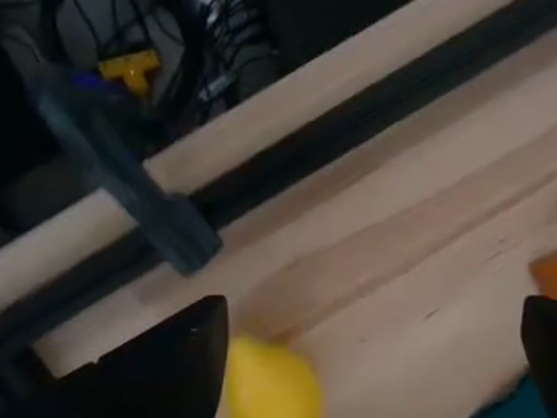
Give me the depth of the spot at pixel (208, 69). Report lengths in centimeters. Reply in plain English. In this image, the depth of the spot at pixel (208, 69) is roughly 94.6 cm.
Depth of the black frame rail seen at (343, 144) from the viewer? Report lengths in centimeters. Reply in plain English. Seen from the camera, the black frame rail seen at (343, 144) lies at a depth of 23.3 cm.
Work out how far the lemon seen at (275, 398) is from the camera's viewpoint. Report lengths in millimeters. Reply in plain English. The lemon seen at (275, 398) appears at a camera distance of 231 mm.
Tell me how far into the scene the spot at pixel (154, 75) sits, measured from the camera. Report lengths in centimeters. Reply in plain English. The spot at pixel (154, 75) has a depth from the camera of 102.9 cm.
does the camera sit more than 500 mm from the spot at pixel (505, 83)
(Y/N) N
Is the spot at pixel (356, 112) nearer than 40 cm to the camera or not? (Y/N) Y
